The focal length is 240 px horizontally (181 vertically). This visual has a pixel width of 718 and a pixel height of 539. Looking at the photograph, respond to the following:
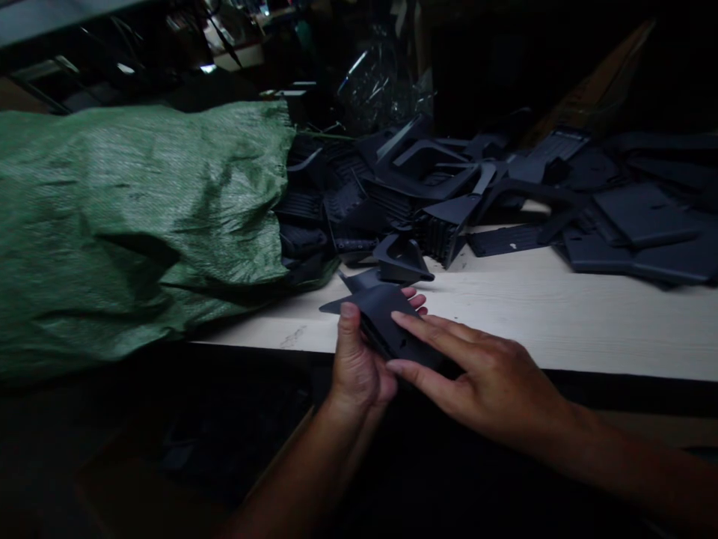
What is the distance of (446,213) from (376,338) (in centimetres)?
23.1

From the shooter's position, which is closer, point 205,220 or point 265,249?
point 205,220

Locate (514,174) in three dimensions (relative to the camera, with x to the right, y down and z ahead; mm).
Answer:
(301, -243, 441)

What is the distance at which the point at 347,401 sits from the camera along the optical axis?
0.721ft

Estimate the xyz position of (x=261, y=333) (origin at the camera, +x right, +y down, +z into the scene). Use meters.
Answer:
(-0.172, 0.151, 0.432)

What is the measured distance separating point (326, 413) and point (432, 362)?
0.12 m

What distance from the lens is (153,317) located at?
402mm

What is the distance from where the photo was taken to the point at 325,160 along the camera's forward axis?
42.2 centimetres

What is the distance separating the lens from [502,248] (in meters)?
0.41

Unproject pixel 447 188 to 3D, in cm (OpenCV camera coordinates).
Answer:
(14.7, -17.6, 38.4)

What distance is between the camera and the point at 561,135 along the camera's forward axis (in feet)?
1.38

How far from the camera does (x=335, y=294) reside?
1.440 feet

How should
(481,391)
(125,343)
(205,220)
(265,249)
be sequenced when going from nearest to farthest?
(481,391) → (205,220) → (265,249) → (125,343)

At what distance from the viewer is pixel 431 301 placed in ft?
1.28

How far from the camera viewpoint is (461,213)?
1.024ft

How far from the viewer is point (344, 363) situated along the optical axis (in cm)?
22.2

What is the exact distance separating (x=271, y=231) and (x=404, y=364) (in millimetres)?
291

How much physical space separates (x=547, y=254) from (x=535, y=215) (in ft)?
0.40

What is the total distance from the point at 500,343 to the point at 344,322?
5.26 inches

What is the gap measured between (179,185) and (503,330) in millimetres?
503

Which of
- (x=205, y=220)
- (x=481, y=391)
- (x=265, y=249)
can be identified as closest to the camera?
(x=481, y=391)

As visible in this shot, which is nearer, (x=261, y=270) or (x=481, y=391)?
(x=481, y=391)
